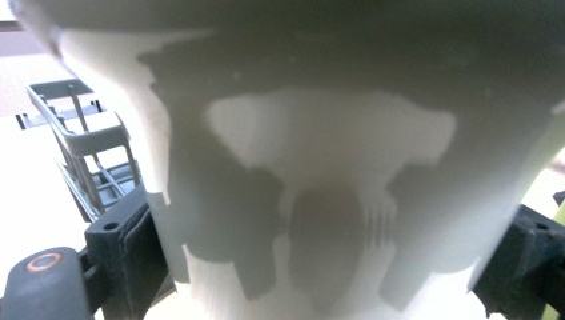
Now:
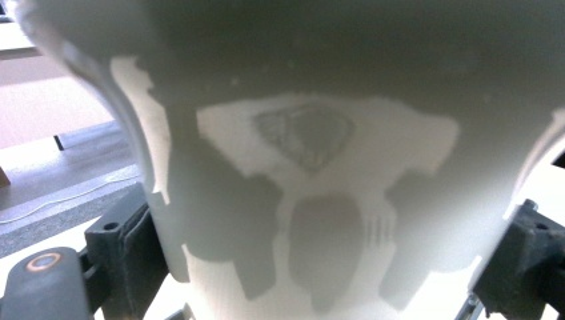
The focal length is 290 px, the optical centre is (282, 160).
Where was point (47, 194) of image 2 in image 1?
hidden
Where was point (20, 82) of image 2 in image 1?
out of view
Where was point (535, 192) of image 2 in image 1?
hidden
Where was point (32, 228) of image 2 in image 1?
out of view
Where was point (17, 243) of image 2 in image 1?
out of view
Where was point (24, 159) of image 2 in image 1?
out of view
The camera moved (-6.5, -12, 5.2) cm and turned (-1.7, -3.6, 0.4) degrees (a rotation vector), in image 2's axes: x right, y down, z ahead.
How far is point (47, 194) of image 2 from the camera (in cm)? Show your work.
Same point in image 1: hidden, so can't triangulate
Depth ≈ 140.8 cm
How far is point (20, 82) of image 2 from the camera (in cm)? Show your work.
Same point in image 1: out of view, so can't triangulate
Depth ≈ 110.1 cm
